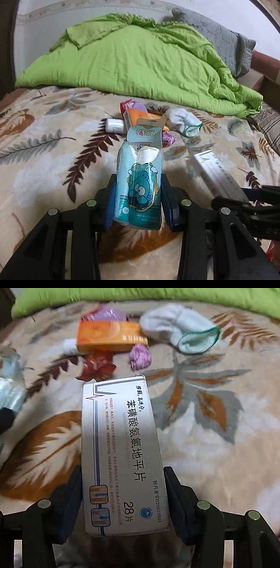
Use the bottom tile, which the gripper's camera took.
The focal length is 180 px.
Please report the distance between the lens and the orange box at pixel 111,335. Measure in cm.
22.7 cm
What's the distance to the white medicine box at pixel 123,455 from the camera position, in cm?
10.9 cm
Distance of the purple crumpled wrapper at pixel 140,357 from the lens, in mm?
217 mm
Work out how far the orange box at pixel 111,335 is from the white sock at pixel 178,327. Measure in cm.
9.2 cm
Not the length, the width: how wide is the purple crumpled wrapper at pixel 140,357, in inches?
1.2 in
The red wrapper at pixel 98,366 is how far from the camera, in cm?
22.0 cm
